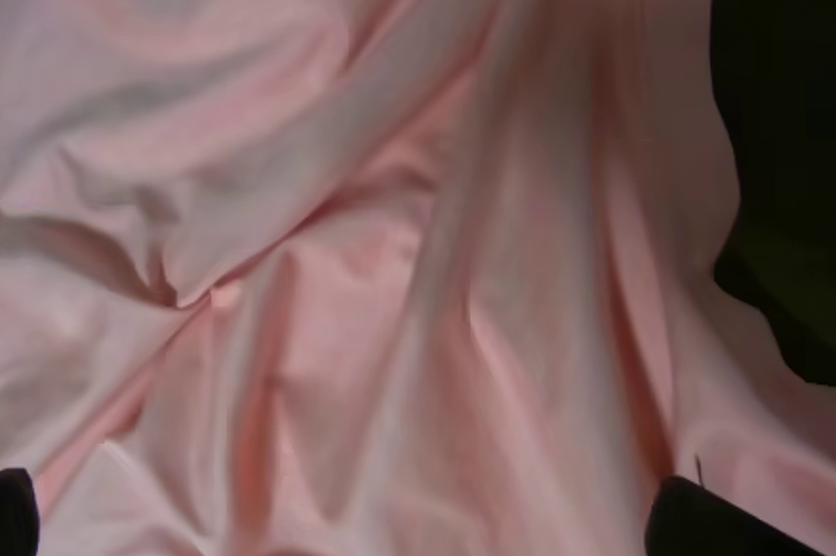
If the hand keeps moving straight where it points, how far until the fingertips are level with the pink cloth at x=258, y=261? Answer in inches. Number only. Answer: 4.5
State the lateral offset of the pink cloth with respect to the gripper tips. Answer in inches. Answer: left by 1.1
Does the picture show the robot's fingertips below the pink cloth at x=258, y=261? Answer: yes
